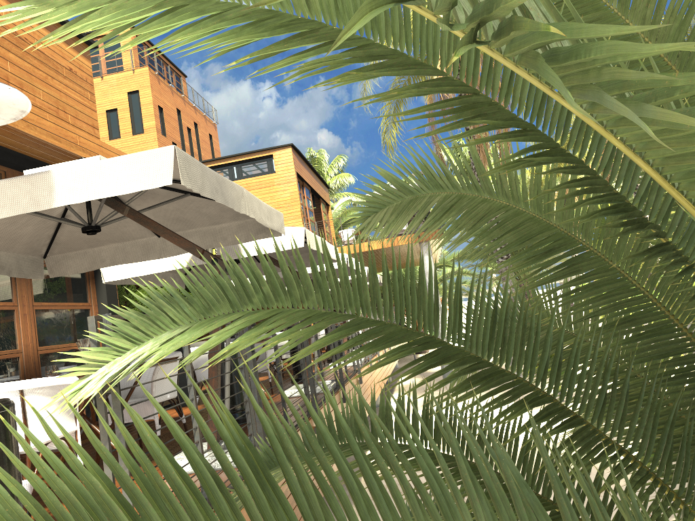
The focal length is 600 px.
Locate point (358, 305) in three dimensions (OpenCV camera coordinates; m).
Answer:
(0.03, 0.17, 1.84)

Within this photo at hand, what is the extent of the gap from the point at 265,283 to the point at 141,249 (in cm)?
406

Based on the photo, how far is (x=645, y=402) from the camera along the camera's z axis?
7.18 ft

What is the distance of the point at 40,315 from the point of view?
20.1 ft

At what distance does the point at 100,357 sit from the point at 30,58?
18.2 ft

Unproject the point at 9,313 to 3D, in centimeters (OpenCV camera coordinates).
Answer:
(-319, 61, 569)

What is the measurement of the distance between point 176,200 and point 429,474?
14.0 feet

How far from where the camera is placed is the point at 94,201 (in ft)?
16.3

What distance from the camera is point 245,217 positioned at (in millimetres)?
5508

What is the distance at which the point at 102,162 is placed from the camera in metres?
3.21

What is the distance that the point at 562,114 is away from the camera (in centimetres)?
143

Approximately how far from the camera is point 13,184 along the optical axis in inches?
129

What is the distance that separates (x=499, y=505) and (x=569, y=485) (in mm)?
188

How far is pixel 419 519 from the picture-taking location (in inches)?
37.1

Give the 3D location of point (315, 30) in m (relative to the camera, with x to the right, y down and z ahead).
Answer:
(-0.08, -0.53, 1.45)

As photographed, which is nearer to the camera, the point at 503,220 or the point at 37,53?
the point at 503,220

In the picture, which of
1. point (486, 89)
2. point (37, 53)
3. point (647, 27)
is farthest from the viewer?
point (37, 53)

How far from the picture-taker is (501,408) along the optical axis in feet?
7.07

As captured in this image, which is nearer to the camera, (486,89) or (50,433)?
(50,433)

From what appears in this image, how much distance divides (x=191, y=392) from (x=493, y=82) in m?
2.25

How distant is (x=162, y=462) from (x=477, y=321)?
1058mm

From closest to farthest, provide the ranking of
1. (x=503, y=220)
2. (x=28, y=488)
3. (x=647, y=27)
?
(x=647, y=27), (x=503, y=220), (x=28, y=488)

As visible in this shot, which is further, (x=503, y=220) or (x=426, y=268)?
(x=426, y=268)
